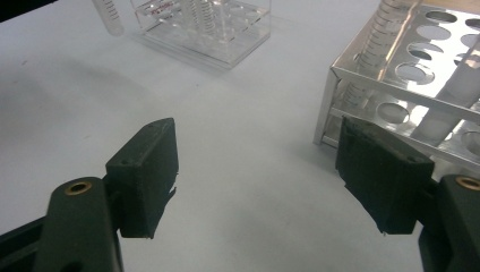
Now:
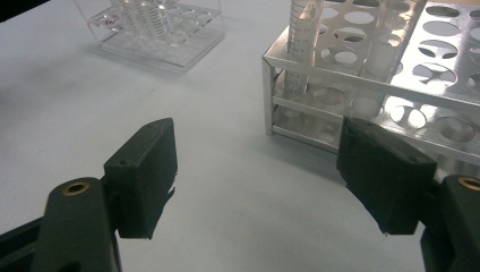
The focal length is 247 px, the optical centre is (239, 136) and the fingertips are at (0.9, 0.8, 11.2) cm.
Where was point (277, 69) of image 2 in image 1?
[340, 80]
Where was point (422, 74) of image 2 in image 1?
out of view
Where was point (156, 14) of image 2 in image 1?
[209, 8]
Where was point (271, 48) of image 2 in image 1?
[338, 58]
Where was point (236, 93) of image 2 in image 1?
[281, 97]
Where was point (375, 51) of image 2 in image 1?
[459, 74]
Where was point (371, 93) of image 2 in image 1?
[444, 116]
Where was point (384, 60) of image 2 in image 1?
[469, 84]
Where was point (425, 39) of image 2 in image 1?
out of view
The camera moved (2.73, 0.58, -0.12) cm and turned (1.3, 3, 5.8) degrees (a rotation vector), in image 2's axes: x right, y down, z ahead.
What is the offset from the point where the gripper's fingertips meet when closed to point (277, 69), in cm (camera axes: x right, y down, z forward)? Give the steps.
Match in image 1: (340, 80)
Lens distortion: small
Corrected for the turn = (340, 80) rotated by (-1.3, -3, -5.8) degrees = (319, 78)
Shift in x = 319 - 277 = 42 px
Pixels from centre = 319 - 239 = 80 px
Depth = (focal length * move right - pixels from centre * move ahead) / shift = (247 * 2.73 - 80 * (-0.12)) / 42 = (674.31 - (-9.6)) / 42 = 683.91 / 42 = 16.3 cm
Right of the camera = (x - centre x) * depth / focal length = (277 - 239) * 16.3 / 247 = 2.5 cm
Down from the camera = (y - centre y) * depth / focal length = (69 - 136) * 16.3 / 247 = -4.4 cm
Offset = (right, down, depth) - fingertips = (2.5, -4.4, 16.3) - (0.9, 0.8, 11.2) = (1.6, -5.2, 5.1) cm
Between the fingers? no
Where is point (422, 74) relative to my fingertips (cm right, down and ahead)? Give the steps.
Match in image 1: out of view, so can't triangulate
Depth ≈ 12.4 cm
Right of the camera ≈ 9.4 cm
Down from the camera ≈ -3.2 cm
Offset = (right, down, depth) - fingertips = (9.4, -3.2, 12.4) - (0.9, 0.8, 11.2) = (8.5, -4.0, 1.2) cm
Between the fingers? no
